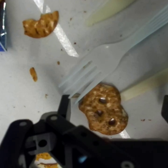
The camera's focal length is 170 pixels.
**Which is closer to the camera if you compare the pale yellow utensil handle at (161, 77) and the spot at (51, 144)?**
spot at (51, 144)

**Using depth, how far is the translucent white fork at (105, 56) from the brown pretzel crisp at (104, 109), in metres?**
0.053

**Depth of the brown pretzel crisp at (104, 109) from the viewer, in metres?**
0.170

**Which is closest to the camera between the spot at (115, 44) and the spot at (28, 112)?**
spot at (115, 44)

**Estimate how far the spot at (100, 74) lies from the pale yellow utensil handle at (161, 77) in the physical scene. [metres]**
0.057

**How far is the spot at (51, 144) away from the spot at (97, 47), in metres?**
0.088

